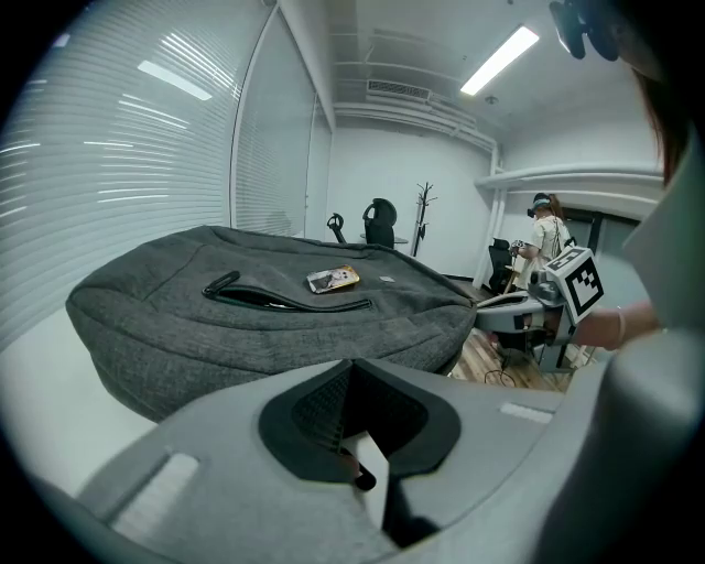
How much extra distance from the camera does the point at (470, 156) have compared with the point at (458, 328)?
=> The point at (470, 156) is 2.12 m farther back.
Can you tell me which is farther away, the point at (315, 282) or the point at (311, 267)?
=> I'd go with the point at (311, 267).
Which is more close to camera, the point at (307, 204) or the point at (370, 182)?
=> the point at (307, 204)
Measure the point at (307, 204) to the point at (359, 188), straight line.
=> 1.30 m or so.
What distance separates the point at (359, 188) from the camera?
=> I'd say 2.57 m.
Measure the point at (315, 282) to the point at (458, 328), straight line.
=> Around 0.18 m, point to point.
How far are the point at (311, 267) and the point at (470, 156) from each other?
=> Just about 3.80 m.
